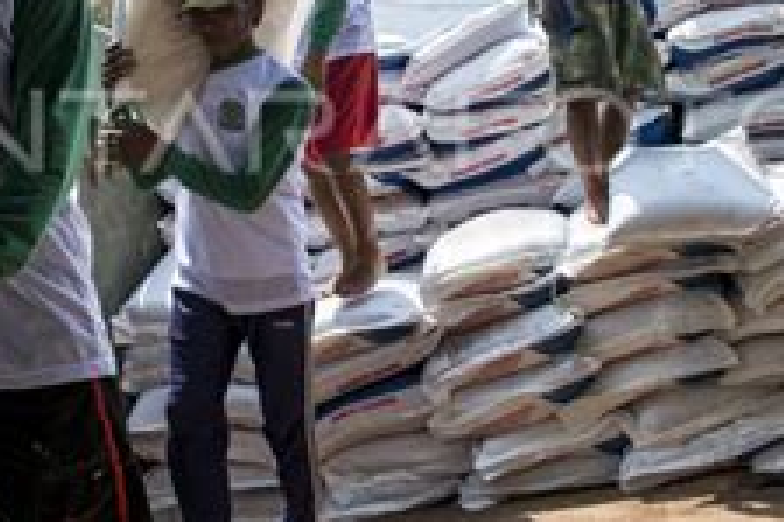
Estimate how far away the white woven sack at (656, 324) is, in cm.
292.2
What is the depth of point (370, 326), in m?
3.041
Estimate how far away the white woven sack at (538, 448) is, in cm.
288.3
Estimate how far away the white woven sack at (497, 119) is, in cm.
377.1
